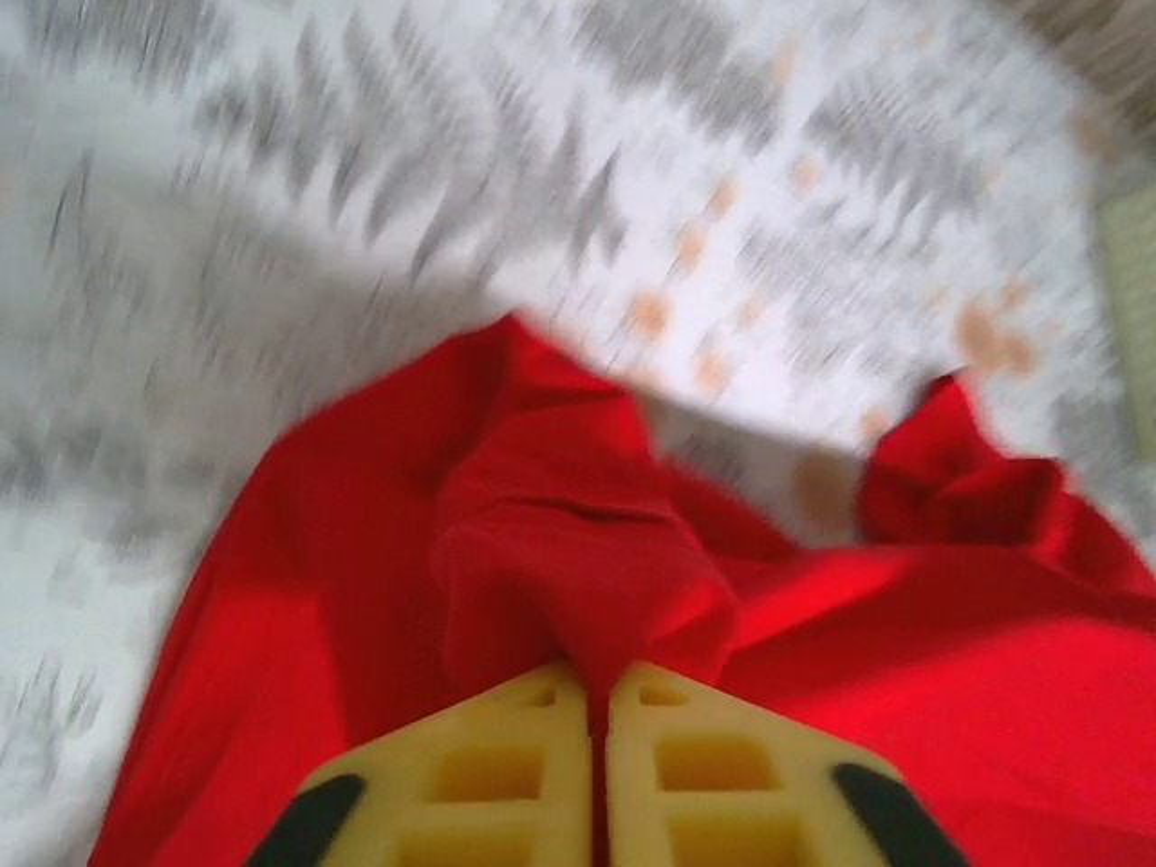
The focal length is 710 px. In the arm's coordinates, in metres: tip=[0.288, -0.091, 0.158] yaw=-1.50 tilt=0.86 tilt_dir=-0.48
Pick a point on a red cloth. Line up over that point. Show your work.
Red cloth: pixel (327, 633)
Going straight down, the gripper lands at: (358, 653)
Offset right in the image: about -0.009 m
Offset up in the image: about 0.007 m
Image right, in the arm's axes = (cos(yaw), sin(yaw)) = (cos(-1.50), sin(-1.50)) = (0.071, -0.997)
Image up, in the arm's axes = (-sin(yaw), cos(yaw)) = (0.997, 0.071)
Move = offset right * image right + offset up * image up = -0.009 * (0.071, -0.997) + 0.007 * (0.997, 0.071) = (0.006, 0.009) m
Target = tip + move = (0.288, -0.091) + (0.006, 0.009) = (0.294, -0.082) m
Distance to move = sqrt(0.006^2 + 0.009^2) = 0.011 m
Lined up before moving (within 0.02 m)? 0.011 < 0.02, so yes
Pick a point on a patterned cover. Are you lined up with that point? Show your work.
Patterned cover: pixel (781, 212)
Going straight down, the gripper lands at: (358, 653)
Offset right in the image: about 0.188 m
Offset up in the image: about 0.200 m
Image right, in the arm's axes = (cos(yaw), sin(yaw)) = (cos(-1.50), sin(-1.50)) = (0.071, -0.997)
Image up, in the arm's axes = (-sin(yaw), cos(yaw)) = (0.997, 0.071)
Move = offset right * image right + offset up * image up = 0.188 * (0.071, -0.997) + 0.200 * (0.997, 0.071) = (0.213, -0.173) m
Target = tip + move = (0.288, -0.091) + (0.213, -0.173) = (0.501, -0.264) m
Distance to move = sqrt(0.213^2 + (-0.173)^2) = 0.274 m
Lined up (within 0.02 m)? 0.274 >= 0.02, so no
